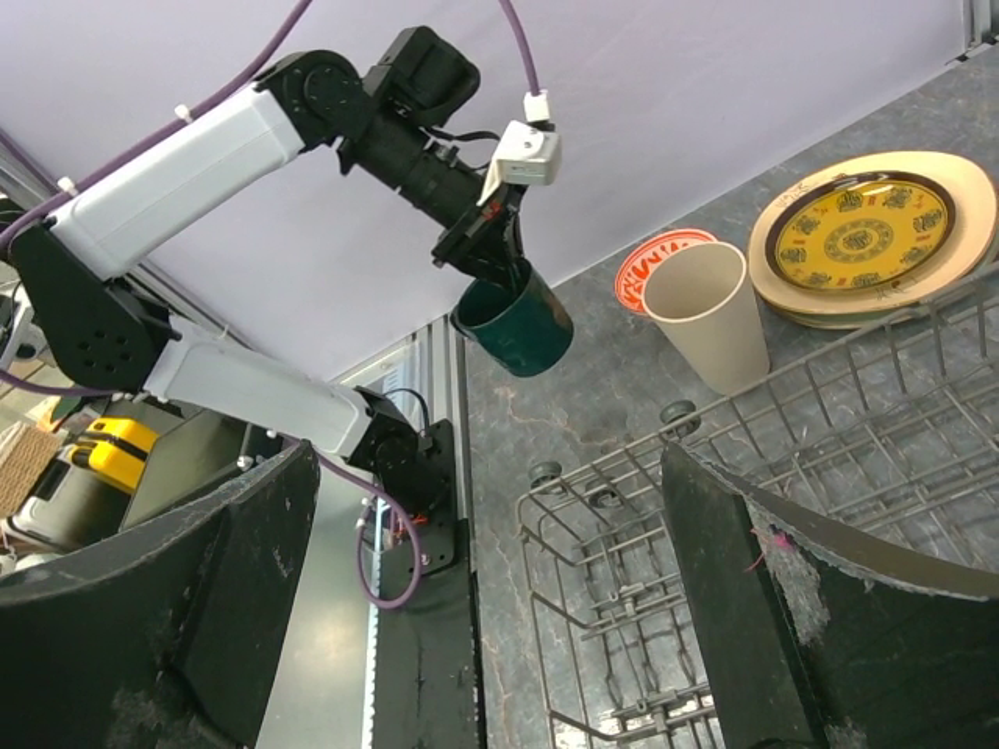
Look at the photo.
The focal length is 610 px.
axial distance tip to the dark green mug (inches) = 12.0
lateral correction for the dark green mug = right
the tall beige tumbler depth value (inches) = 21.6
lateral correction for the tall beige tumbler = right
